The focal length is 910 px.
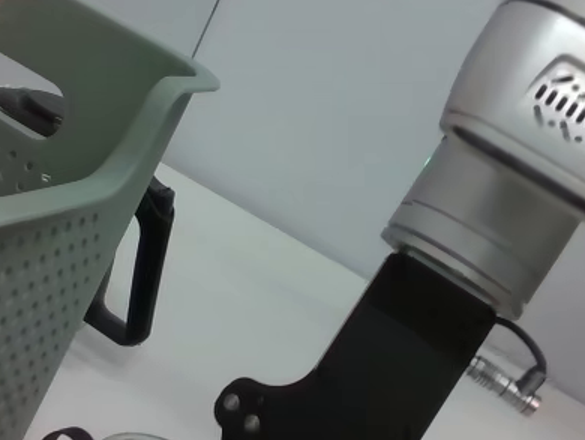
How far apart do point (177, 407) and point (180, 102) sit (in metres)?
0.250

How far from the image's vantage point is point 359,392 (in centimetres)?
34.6

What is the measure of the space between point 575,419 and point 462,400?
14.4cm

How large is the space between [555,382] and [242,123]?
0.399 meters

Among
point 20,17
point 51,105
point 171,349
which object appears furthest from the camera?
point 171,349

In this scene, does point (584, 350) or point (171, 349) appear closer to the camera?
point (171, 349)

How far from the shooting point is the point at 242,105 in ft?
3.169

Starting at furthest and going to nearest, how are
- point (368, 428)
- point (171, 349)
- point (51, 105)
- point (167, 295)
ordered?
point (167, 295)
point (171, 349)
point (51, 105)
point (368, 428)

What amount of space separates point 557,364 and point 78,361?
21.27 inches

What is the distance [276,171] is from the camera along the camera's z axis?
37.91 inches

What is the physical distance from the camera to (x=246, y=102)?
0.964 metres

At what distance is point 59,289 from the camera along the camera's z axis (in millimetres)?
312

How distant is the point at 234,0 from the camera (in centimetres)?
95.4

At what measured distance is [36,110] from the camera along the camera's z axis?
1.572 feet

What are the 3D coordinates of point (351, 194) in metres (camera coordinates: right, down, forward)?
(0.060, -0.026, 0.941)

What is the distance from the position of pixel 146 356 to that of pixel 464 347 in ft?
0.841

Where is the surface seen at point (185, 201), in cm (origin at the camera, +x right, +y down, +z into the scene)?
(-10.5, -1.8, 89.0)

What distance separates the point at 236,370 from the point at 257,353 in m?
0.043

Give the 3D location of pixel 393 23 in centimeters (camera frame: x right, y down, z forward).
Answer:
(9.9, -19.3, 90.7)

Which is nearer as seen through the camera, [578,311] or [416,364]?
[416,364]

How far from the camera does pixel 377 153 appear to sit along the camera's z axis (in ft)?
3.044

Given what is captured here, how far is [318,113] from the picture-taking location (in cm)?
94.2

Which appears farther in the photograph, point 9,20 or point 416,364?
point 9,20
